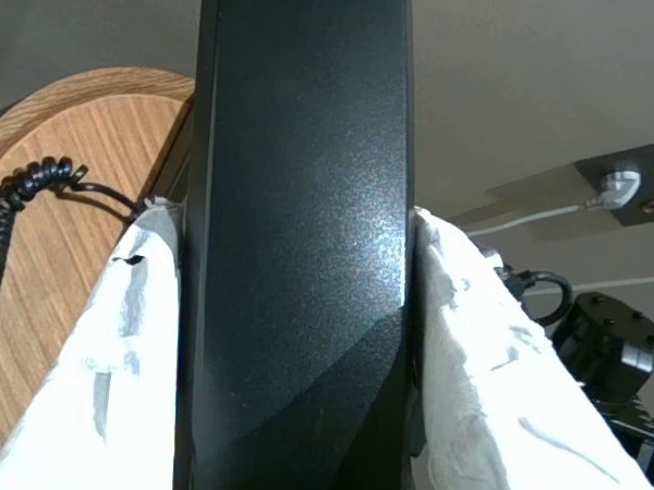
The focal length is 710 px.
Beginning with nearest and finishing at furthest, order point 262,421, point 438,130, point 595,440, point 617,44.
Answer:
point 595,440, point 262,421, point 617,44, point 438,130

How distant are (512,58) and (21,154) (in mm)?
399

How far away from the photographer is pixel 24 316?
0.359 m

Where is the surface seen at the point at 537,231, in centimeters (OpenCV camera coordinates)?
(25.6, -1.6, 92.4)

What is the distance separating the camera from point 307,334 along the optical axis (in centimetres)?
9.9

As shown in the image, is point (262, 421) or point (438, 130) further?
point (438, 130)

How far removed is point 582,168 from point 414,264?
0.703 metres

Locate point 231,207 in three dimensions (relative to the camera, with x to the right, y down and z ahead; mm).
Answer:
(-14, -5, 101)

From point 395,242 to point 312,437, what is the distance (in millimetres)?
30

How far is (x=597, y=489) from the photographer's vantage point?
0.067 m

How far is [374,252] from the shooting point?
0.103m

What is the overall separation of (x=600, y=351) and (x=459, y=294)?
40.8 centimetres

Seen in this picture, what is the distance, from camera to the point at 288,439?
0.315 ft

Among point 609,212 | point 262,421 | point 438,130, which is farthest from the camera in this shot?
point 609,212

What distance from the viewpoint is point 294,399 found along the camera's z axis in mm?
97

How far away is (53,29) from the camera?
1.862 feet

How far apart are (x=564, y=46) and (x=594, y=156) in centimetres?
18.9

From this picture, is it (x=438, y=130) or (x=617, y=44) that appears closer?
(x=617, y=44)

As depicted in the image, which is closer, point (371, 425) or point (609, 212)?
point (371, 425)

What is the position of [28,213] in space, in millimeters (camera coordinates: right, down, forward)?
(-163, -17, 372)

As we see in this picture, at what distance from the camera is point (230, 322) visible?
9.8 centimetres

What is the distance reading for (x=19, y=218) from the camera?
1.202ft

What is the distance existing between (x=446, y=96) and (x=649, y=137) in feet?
0.658
